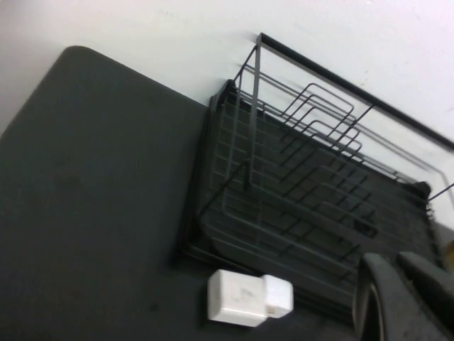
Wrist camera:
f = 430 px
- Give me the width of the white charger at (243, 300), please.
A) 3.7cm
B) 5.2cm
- B
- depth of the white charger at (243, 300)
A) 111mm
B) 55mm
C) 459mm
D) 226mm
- C
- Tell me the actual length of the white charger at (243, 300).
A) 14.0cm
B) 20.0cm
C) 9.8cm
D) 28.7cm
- C
